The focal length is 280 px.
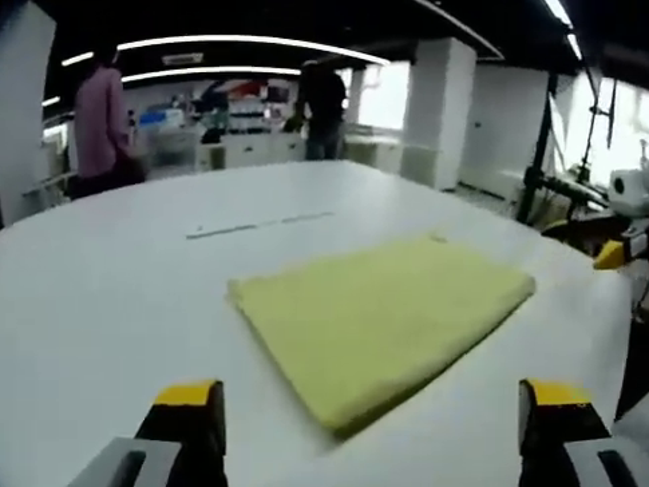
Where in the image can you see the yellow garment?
[379,311]

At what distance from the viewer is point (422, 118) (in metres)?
4.21

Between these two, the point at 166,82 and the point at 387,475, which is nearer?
the point at 387,475

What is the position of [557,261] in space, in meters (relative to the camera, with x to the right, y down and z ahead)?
(0.452, 0.028, 0.419)

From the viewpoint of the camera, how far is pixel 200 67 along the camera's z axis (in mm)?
4932

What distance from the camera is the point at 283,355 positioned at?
0.23 m

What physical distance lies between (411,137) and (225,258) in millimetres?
4769

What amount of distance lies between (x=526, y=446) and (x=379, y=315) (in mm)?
226

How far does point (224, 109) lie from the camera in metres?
5.43

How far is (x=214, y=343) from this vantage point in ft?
0.78

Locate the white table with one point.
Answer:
(64, 311)

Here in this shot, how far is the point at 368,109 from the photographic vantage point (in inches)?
211.73

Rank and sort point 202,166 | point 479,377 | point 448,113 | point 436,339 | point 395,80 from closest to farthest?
point 479,377, point 436,339, point 202,166, point 448,113, point 395,80

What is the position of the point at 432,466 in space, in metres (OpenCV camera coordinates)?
(0.064, 0.144, 0.132)

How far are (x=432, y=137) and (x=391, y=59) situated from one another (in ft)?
7.08

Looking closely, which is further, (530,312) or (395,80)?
(395,80)

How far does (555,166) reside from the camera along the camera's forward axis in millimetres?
615

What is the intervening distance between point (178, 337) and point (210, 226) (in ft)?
0.93

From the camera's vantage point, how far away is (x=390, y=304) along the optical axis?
0.30 meters
